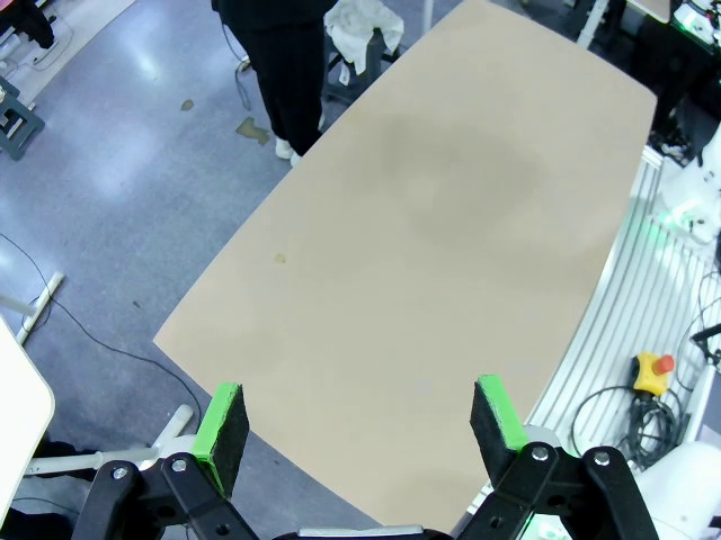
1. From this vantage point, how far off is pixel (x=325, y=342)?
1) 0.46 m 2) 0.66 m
2
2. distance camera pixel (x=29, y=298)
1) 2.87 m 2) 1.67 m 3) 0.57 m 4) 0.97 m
2
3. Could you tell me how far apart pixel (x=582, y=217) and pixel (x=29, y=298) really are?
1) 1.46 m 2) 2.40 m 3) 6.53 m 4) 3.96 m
2
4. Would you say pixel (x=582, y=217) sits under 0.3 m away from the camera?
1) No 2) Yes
1
